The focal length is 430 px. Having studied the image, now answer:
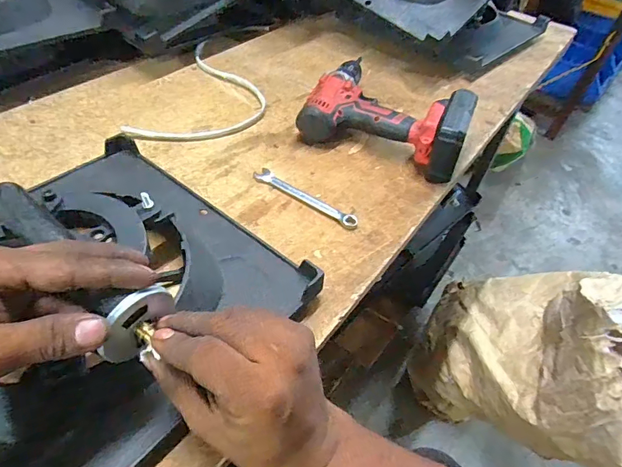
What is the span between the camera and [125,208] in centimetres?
35.1

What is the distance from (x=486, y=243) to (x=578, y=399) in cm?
97.0

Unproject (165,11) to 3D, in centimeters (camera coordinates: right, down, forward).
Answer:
(-22.2, -33.8, 64.6)

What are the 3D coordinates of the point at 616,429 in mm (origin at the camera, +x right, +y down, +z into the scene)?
(476, 307, 677)

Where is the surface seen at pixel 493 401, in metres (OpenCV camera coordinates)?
(0.366, 0.338, 0.868)

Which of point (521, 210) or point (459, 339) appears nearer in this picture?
point (459, 339)

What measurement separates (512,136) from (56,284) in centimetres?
167.1

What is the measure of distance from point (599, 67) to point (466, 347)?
5.303 feet

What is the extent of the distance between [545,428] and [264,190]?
2.139 feet

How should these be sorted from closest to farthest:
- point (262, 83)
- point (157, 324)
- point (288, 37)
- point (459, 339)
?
point (157, 324)
point (262, 83)
point (288, 37)
point (459, 339)

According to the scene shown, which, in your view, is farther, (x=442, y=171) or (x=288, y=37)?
(x=288, y=37)

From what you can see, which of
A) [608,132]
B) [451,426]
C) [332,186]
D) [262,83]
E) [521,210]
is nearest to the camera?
[332,186]

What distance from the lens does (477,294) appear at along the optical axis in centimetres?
111.2

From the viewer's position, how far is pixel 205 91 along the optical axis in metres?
0.619

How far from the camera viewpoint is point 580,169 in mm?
2099

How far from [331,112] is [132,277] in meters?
0.357

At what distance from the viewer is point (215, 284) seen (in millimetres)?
368

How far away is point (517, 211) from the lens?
179.9 cm

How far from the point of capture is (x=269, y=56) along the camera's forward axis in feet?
2.324

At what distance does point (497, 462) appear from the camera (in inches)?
43.53

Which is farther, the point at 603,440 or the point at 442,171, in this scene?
the point at 603,440

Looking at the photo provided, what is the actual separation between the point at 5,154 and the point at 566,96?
2.210 m

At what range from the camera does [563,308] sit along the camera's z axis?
75.7cm
